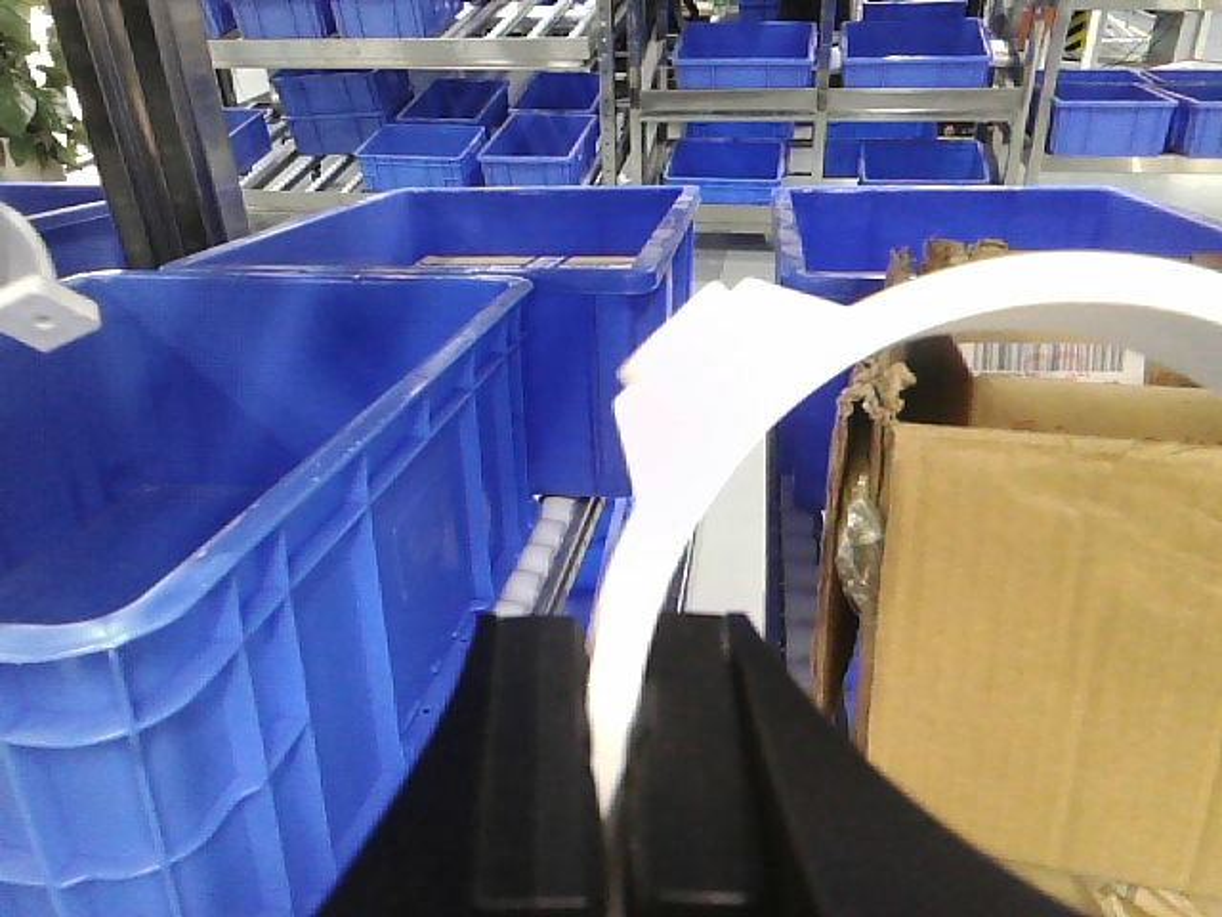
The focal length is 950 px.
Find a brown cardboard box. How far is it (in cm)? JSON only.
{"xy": [1041, 688], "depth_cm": 30.2}
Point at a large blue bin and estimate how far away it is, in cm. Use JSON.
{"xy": [837, 234], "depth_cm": 94.8}
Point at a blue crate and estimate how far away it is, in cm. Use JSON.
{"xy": [270, 507], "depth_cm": 28.3}
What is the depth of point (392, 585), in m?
0.392
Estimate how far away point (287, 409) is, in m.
0.628
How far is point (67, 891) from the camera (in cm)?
25.4
